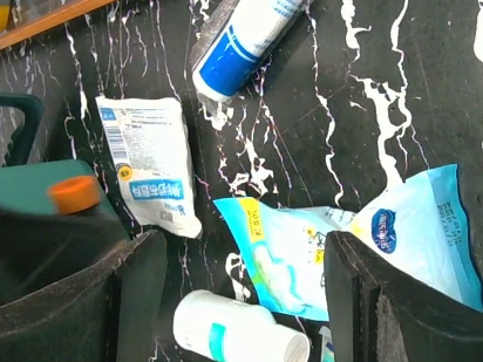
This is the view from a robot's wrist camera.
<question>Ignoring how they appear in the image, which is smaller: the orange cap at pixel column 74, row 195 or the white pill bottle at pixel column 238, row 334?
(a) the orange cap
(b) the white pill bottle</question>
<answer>a</answer>
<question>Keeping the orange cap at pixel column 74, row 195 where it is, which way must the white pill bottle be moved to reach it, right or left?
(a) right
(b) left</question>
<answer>b</answer>
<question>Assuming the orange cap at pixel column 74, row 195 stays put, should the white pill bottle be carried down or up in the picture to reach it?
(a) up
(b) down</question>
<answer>a</answer>
